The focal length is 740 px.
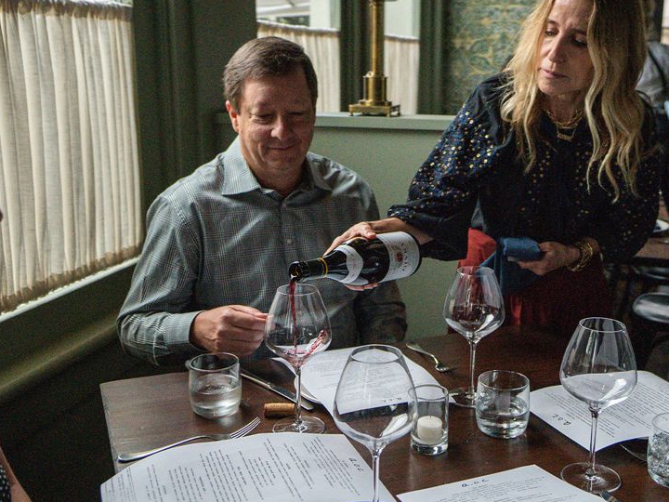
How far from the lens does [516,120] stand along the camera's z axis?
71.6 inches

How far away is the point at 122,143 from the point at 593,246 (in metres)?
1.46

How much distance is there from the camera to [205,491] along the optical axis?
1033 millimetres

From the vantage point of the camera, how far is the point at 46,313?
209 cm

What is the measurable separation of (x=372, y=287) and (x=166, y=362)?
1.67 feet

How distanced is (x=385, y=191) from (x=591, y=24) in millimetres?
1257

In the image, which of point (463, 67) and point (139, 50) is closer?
point (139, 50)

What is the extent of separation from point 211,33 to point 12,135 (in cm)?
96

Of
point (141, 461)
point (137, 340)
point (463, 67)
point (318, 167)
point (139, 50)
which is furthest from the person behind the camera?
point (463, 67)

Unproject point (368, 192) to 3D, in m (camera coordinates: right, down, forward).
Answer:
(0.10, -0.16, 2.08)

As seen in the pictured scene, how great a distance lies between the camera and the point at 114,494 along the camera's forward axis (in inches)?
41.3

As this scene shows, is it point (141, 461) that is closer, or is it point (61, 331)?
point (141, 461)

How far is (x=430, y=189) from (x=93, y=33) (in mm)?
1083

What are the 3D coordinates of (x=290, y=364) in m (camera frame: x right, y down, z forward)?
(-0.08, 0.20, 1.33)

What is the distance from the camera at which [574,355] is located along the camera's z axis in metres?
1.09

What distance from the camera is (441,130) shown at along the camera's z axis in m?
2.65

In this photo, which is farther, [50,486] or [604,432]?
[50,486]

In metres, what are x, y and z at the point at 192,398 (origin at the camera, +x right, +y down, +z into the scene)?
(-0.25, 0.26, 1.31)

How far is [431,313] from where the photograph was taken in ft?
9.68

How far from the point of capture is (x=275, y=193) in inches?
75.5

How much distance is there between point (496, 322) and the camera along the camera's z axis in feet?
4.47

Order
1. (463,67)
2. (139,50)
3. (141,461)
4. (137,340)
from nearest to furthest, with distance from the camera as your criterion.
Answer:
1. (141,461)
2. (137,340)
3. (139,50)
4. (463,67)

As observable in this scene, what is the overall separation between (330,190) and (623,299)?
261 centimetres
